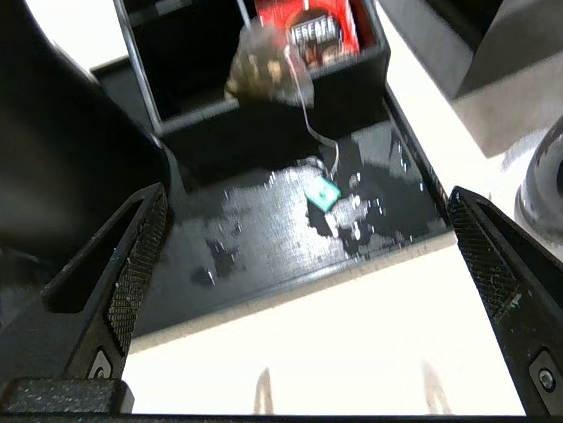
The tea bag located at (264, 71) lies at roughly 23 cm from the camera.
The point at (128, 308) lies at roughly 9 cm from the camera.
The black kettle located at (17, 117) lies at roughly 17 cm from the camera.
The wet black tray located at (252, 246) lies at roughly 27 cm from the camera.
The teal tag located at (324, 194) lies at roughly 28 cm from the camera.
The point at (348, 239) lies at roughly 27 cm from the camera.
